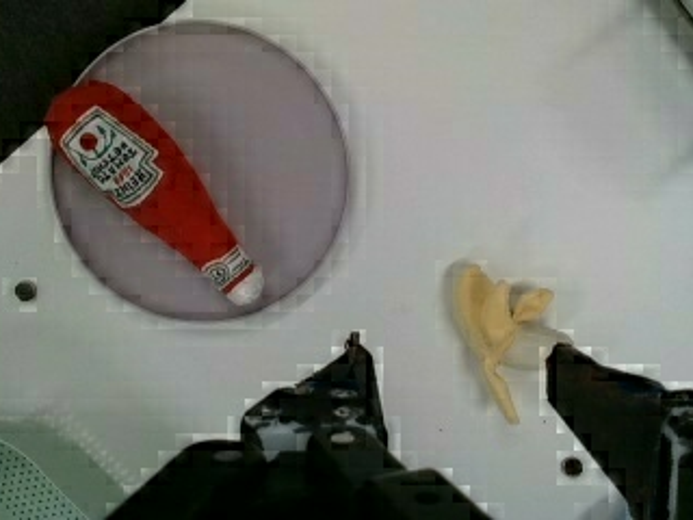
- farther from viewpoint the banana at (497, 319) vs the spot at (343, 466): the banana at (497, 319)
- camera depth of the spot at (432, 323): 57.5 cm
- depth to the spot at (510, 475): 57.4 cm
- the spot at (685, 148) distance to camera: 58.2 cm
